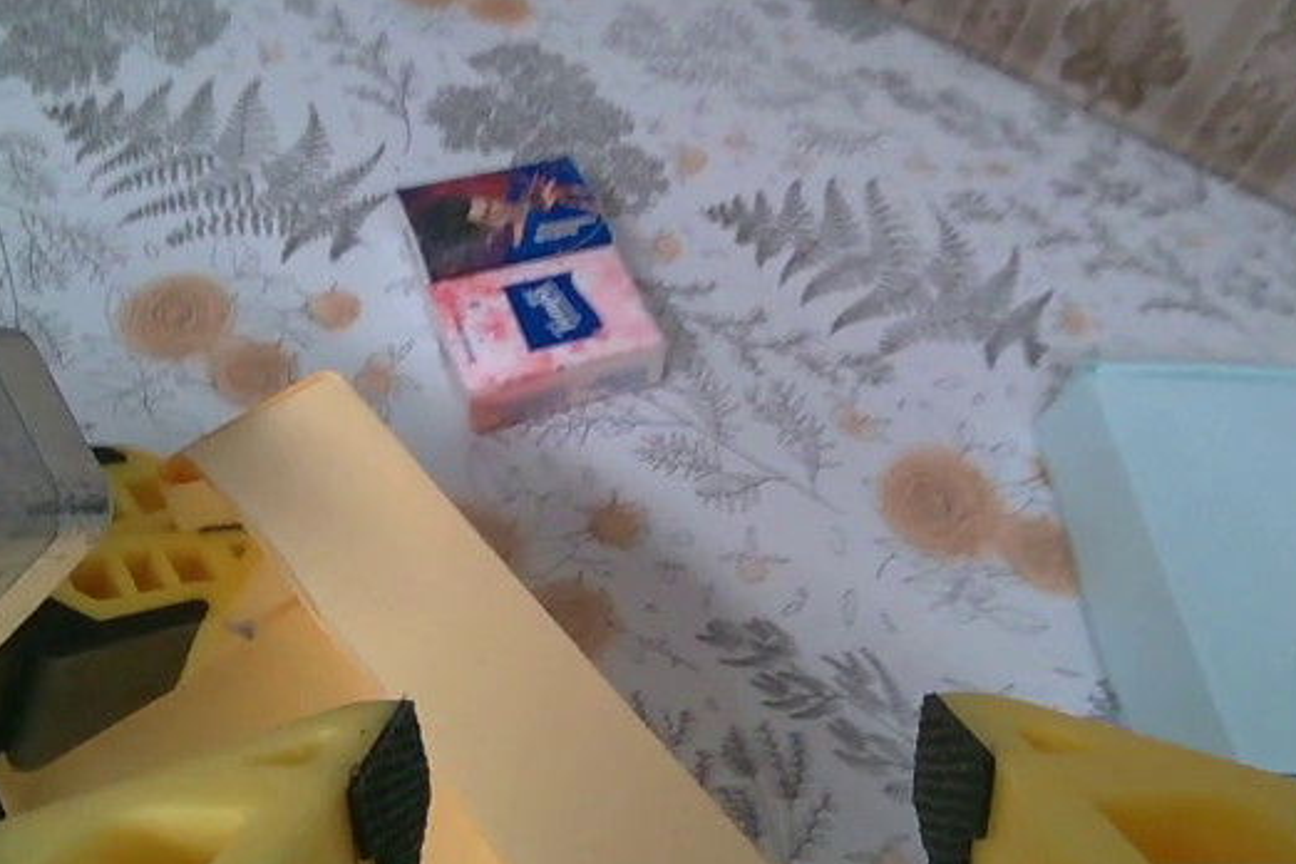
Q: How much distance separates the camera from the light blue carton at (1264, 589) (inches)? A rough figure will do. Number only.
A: 12
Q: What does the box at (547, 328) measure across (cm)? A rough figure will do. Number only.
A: 7
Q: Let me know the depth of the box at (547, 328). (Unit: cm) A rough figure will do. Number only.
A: 34
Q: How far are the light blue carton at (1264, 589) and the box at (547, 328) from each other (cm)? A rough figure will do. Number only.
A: 25
